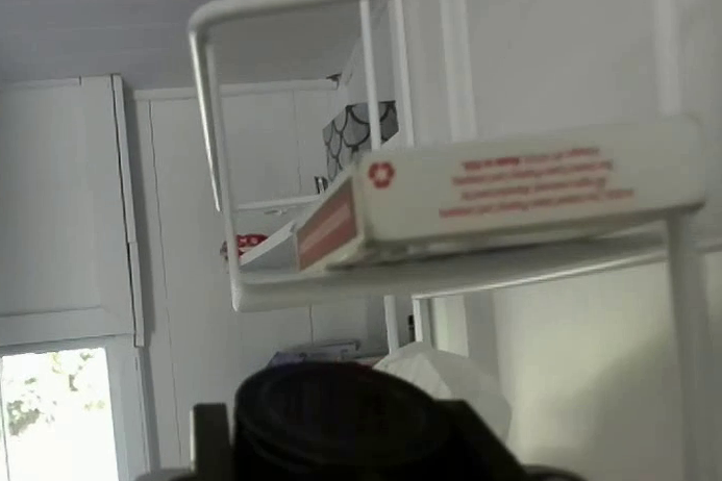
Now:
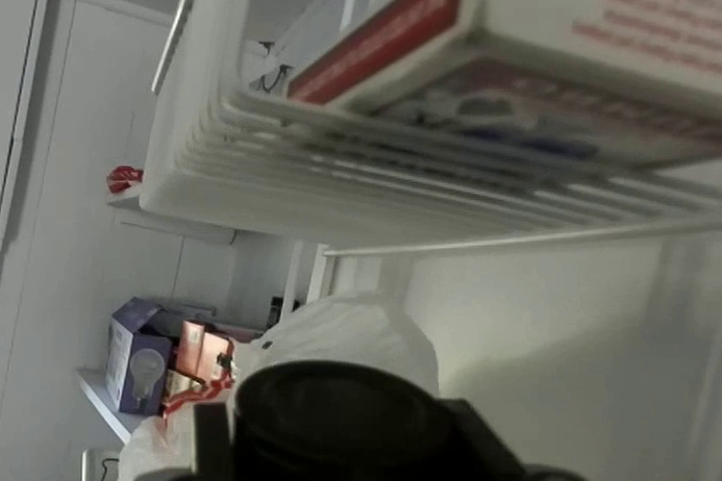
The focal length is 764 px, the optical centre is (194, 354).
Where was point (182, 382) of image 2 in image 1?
hidden
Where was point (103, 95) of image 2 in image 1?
[197, 177]
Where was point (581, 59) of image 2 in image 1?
[455, 232]
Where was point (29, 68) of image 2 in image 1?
[126, 176]
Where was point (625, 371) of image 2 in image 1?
[670, 377]
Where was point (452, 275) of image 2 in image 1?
[521, 304]
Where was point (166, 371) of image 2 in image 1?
hidden
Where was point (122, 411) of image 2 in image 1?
hidden
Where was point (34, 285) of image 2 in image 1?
[183, 367]
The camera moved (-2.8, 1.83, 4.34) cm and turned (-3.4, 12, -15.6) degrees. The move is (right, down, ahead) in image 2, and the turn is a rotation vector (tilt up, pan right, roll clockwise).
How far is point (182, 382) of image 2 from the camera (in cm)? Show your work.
In image 1: hidden, so can't triangulate
Depth by eye ≈ 109.0 cm
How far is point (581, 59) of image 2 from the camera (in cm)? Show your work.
In image 1: (455, 232)
Lens distortion: small
With the camera's turn undone = (455, 232) rotated by (3.4, -12, 15.6) degrees = (317, 244)
Parallax in x = 317 - 581 = -264 px
Pixels from centre = 317 - 194 = 123 px
Depth = (focal length · move right - pixels from centre · move ahead) / parallax = (764 · (-2.8) - 123 · 4.34) / (-264) = (-2139.2 - 533.82) / (-264) = -2673.02 / (-264) = 10.1 cm
